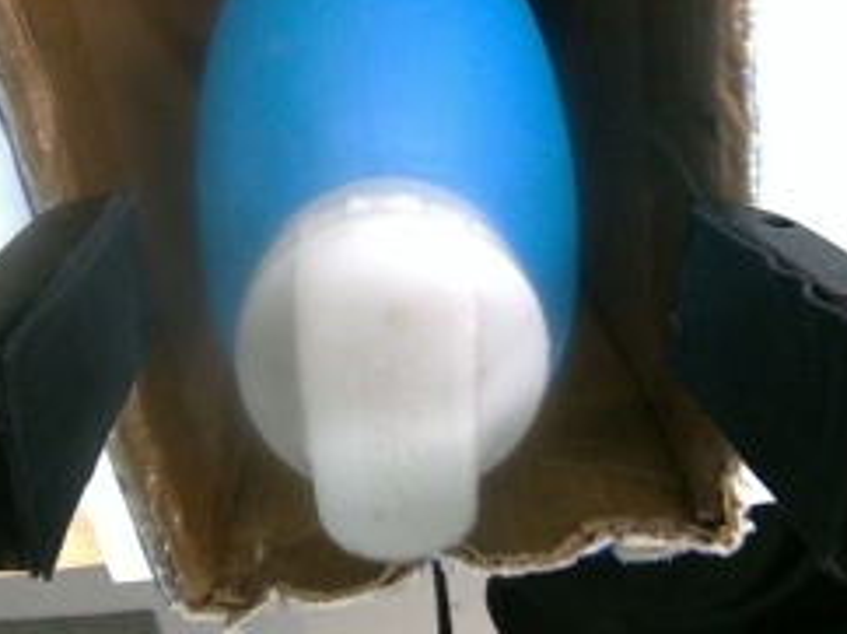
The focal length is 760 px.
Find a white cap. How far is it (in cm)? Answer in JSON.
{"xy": [390, 338], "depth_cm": 8.3}
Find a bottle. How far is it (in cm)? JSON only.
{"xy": [390, 208], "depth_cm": 8.4}
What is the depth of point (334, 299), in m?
0.083
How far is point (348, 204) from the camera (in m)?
0.085
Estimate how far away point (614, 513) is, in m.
0.125
